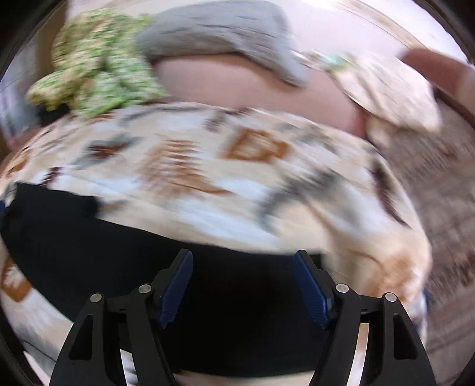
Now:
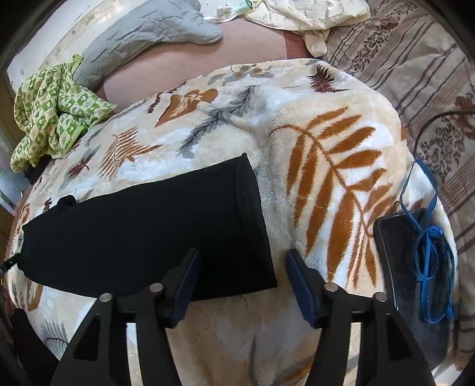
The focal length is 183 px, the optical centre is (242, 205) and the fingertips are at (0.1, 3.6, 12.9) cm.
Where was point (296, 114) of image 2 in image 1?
[383, 251]
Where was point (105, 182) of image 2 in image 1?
[148, 203]
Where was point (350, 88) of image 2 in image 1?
[411, 225]
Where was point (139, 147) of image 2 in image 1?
[202, 180]
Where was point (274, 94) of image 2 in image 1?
[366, 211]
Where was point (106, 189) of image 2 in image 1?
[154, 219]
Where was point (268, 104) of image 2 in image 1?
[361, 220]
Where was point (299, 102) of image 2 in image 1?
[388, 240]
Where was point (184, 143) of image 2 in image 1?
[260, 208]
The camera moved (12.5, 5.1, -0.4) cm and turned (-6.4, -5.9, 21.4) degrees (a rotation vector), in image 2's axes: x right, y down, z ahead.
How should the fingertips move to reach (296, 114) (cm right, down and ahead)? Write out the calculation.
Match in image 1: (383, 251)
Lens distortion: too large to triangulate
Estimated depth ≈ 13.9 cm
Right of the camera ≈ 4.7 cm
Down from the camera ≈ -7.8 cm
Offset = (right, down, depth) - fingertips = (4.7, -7.8, 13.9) - (0.1, 3.6, 12.9) = (4.6, -11.4, 1.0) cm
Would the fingertips close on that exact spot? no
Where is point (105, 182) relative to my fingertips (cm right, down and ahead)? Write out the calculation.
Match in image 1: (148, 203)
Lens distortion: too large to triangulate
Estimated depth ≈ 23.5 cm
Right of the camera ≈ -22.1 cm
Down from the camera ≈ -3.7 cm
Offset = (right, down, depth) - fingertips = (-22.1, -3.7, 23.5) - (0.1, 3.6, 12.9) = (-22.2, -7.3, 10.6) cm
Would the fingertips close on that exact spot? no
